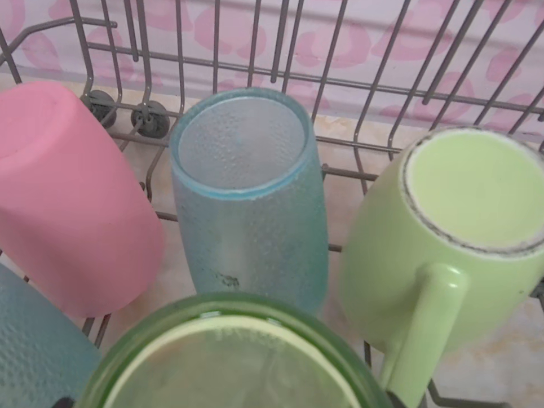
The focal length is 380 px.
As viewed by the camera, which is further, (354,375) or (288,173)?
(288,173)

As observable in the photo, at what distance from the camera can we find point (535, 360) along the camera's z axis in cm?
28.7

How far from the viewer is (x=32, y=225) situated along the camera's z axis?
0.16 m

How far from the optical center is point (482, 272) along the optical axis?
14.9 cm

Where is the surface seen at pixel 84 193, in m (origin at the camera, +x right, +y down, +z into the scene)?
(-0.089, -0.005, 0.167)

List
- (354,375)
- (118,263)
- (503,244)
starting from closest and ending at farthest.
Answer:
(354,375)
(503,244)
(118,263)

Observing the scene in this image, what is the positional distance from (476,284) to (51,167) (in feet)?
0.57

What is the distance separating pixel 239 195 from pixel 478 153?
0.10 metres

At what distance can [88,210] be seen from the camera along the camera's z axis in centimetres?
17.2

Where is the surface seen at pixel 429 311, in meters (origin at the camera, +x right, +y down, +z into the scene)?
(0.058, 0.038, 0.154)

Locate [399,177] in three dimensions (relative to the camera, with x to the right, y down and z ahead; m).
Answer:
(0.050, -0.010, 0.162)

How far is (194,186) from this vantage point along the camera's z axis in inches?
5.58

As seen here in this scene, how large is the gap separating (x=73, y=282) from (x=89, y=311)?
27mm

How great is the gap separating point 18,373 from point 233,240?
8.9 centimetres

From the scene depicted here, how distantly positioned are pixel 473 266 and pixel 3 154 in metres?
0.19

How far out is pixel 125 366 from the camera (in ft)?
0.24

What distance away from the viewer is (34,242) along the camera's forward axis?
6.39 inches

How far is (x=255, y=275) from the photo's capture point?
6.66 inches

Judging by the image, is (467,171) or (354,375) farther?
(467,171)

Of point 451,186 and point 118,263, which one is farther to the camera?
point 118,263

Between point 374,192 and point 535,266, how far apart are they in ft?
0.20

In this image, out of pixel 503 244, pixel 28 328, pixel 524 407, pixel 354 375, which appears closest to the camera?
pixel 354 375

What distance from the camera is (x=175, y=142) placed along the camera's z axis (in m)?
0.15
